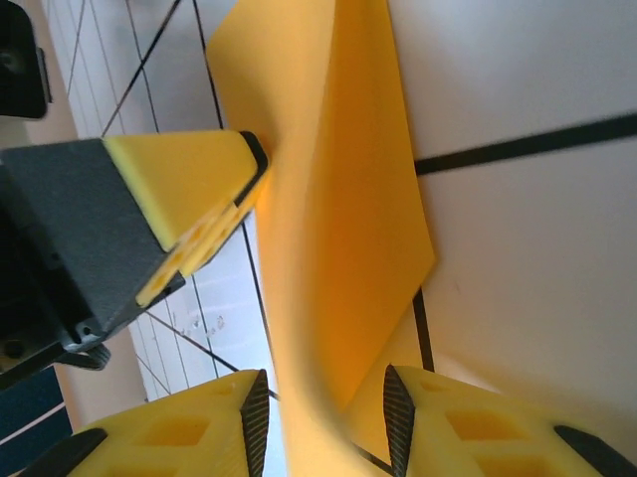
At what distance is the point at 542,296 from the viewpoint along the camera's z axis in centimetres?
7.9

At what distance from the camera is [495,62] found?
0.076 m

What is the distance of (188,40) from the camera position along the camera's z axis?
0.186 m

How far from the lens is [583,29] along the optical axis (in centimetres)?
6.4

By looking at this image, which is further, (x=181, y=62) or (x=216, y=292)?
(x=216, y=292)

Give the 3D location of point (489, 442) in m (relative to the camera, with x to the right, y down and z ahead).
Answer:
(0.026, 0.030, 0.059)

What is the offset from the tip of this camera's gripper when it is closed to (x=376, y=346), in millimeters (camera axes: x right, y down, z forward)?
(16, -3, 27)

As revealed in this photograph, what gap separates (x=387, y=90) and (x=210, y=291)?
18.7 centimetres

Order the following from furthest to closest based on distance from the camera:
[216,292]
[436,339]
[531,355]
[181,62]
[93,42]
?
[93,42], [216,292], [181,62], [436,339], [531,355]

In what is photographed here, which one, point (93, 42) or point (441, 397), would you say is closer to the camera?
point (441, 397)

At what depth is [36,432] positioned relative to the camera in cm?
59.0

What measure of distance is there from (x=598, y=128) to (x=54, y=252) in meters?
0.135

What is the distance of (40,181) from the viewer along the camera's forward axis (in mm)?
108

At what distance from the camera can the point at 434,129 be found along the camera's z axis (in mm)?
91

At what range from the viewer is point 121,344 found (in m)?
0.641

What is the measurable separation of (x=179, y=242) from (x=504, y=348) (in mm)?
89

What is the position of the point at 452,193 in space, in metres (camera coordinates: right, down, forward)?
(0.031, -0.011, 0.091)

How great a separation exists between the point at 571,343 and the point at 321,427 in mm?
103

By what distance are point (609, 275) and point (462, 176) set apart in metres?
0.034

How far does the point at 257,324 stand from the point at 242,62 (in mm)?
122

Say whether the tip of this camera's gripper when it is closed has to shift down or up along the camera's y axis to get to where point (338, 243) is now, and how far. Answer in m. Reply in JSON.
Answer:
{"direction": "up", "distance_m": 0.034}

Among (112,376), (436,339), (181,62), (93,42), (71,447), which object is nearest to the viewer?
(71,447)

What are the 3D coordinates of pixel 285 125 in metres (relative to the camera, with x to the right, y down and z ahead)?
(-0.011, -0.039, 0.132)

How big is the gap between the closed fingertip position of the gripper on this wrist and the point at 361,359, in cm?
3.4

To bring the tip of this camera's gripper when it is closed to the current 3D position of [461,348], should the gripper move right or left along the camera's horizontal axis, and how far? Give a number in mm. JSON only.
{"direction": "right", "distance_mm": 34}

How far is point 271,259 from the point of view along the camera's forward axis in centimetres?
16.0

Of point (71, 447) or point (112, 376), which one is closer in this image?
point (71, 447)
